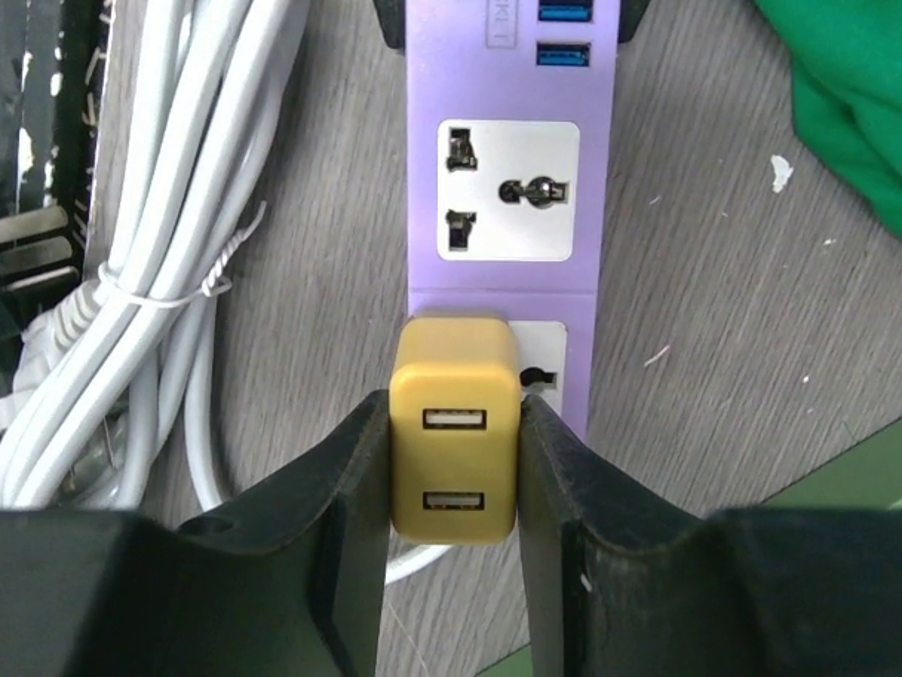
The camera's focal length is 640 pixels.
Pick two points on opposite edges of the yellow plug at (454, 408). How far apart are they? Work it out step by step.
Physical size: about 4.8 cm
Opposite edges: (454, 318), (454, 544)
Size in pixels = 544 - 318 = 226 px
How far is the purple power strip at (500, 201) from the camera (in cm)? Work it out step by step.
Physical size: about 4.7 cm
Opposite edges: (408, 201), (604, 201)
Size in pixels = 604 - 408 = 196 px
Depth = focal length * physical size / size in pixels = 640 * 4.7 / 196 = 15.3 cm
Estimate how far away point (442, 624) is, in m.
0.232
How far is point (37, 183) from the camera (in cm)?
18.0
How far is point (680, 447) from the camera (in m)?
0.213
